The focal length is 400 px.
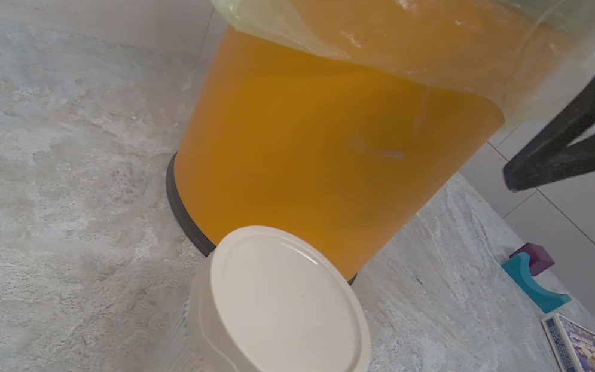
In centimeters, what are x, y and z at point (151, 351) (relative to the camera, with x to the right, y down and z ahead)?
(-10.1, 10.9, 25.6)

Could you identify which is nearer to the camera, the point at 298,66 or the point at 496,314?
the point at 298,66

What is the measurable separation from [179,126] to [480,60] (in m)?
0.299

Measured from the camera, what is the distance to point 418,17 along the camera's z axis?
0.275 metres

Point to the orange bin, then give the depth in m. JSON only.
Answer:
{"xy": [332, 134], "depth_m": 0.307}

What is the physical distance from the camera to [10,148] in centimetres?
31.6

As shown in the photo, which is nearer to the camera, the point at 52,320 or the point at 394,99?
the point at 52,320

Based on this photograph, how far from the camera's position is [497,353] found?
474 mm

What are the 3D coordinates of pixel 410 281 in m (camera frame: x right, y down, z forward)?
(0.115, 0.102, 0.483)

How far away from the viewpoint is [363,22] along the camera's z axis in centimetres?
27.4

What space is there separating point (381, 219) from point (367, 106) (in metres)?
0.100

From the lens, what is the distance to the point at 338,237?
1.188 feet

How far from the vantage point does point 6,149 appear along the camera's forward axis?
1.026ft

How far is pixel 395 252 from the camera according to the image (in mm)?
511

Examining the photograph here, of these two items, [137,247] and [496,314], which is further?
[496,314]

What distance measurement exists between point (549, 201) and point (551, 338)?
29.8 centimetres

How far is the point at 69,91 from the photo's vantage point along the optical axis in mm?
417

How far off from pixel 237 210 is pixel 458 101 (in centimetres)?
16.7
